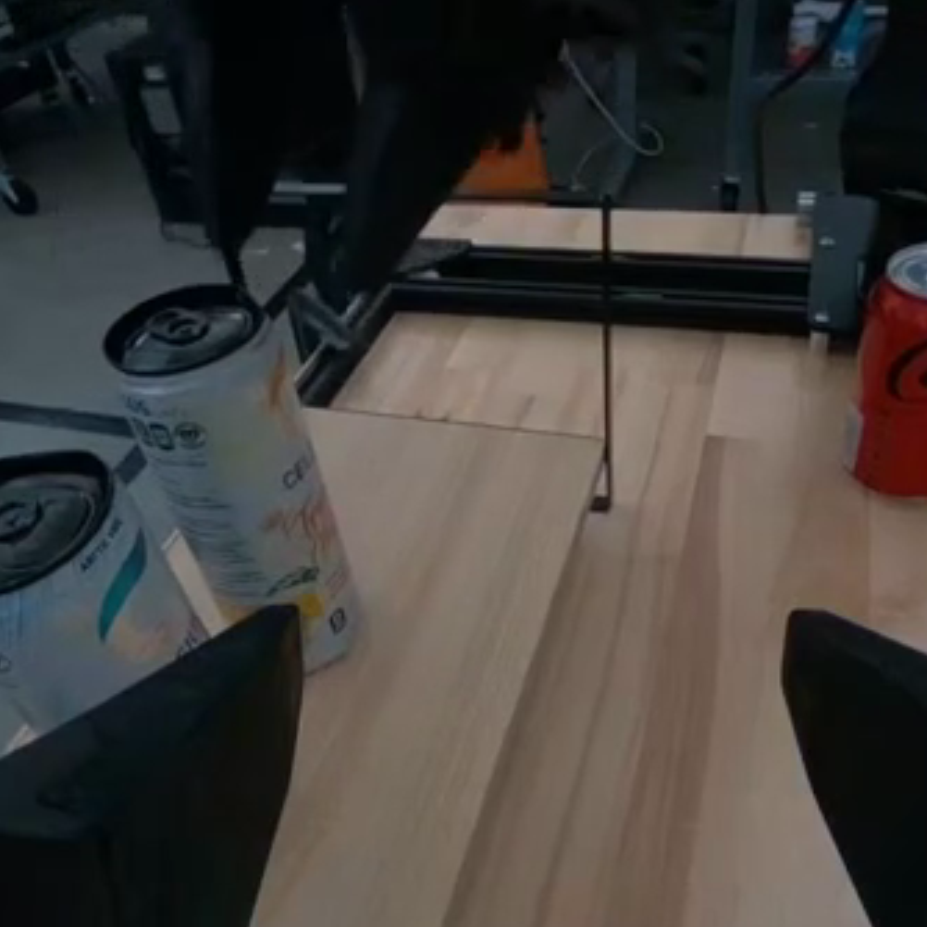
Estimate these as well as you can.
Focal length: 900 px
Query: How far should the end effector advance along its axis to be level with the shelf cans at pixel (51, 589)?
[A] 10.2 cm
[B] 25.1 cm
[C] 6.5 cm
[D] 16.0 cm
Result: A
Query: The shelf cans at pixel (51, 589) sits on which side of the fingers, left or right?
[A] right
[B] left
Result: B
